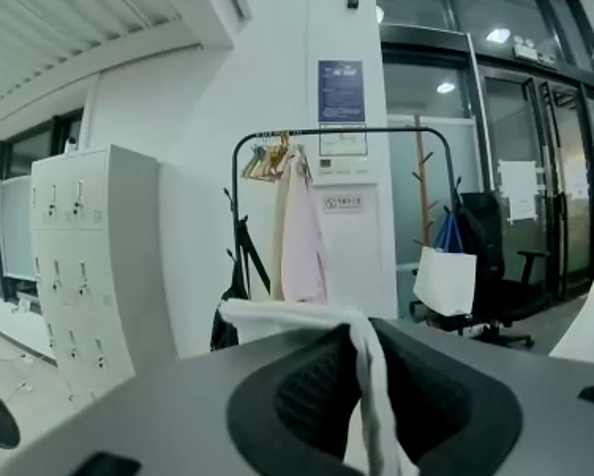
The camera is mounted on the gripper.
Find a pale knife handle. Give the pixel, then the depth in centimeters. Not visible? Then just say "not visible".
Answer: not visible
Give me the depth of the clothes rack located at (384,130). Not visible? Then just say "not visible".
Answer: 99 cm
